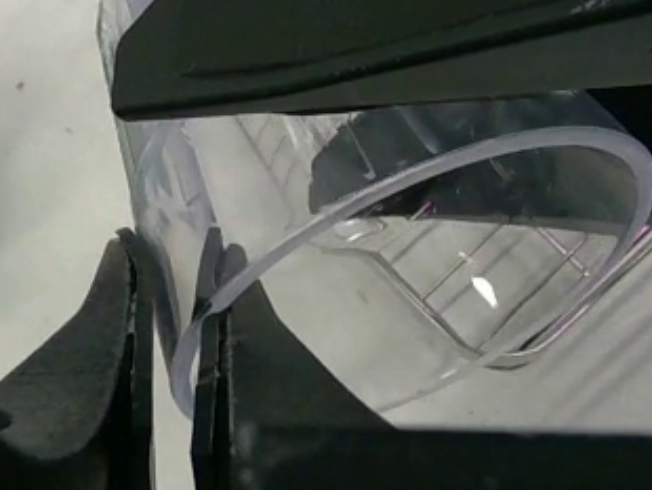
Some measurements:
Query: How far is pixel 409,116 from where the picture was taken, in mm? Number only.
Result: 126
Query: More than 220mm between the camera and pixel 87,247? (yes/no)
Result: yes
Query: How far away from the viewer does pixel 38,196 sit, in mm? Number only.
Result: 424
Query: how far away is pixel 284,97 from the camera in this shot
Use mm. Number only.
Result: 102
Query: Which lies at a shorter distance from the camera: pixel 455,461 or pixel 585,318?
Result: pixel 455,461
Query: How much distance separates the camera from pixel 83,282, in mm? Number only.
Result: 403
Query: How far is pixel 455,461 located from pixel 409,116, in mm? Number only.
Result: 92
